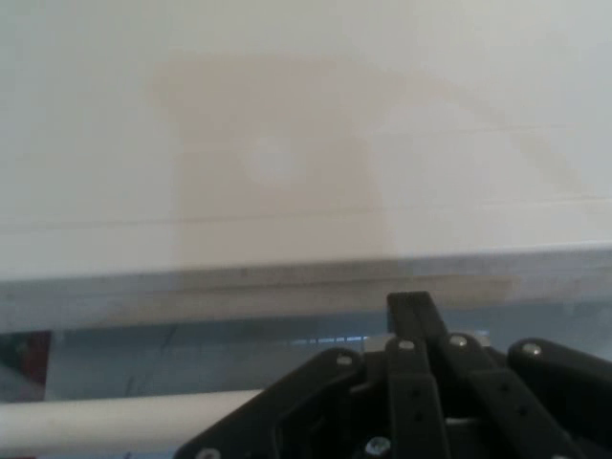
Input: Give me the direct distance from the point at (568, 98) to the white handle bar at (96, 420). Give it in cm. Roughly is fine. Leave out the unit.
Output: 23
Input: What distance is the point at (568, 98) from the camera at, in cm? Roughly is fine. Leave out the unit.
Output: 25
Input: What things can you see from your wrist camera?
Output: I can see a pale flat panel with an edge, a cream-coloured bar, and my black gripper with metal screws.
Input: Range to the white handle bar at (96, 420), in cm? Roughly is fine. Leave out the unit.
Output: 20
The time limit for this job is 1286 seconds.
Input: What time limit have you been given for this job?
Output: 1286 seconds
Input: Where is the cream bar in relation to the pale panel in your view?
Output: The cream bar is below the edge of the pale panel, to the left of the gripper.
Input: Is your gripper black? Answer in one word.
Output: Yes
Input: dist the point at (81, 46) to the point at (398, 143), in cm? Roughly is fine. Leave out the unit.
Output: 16
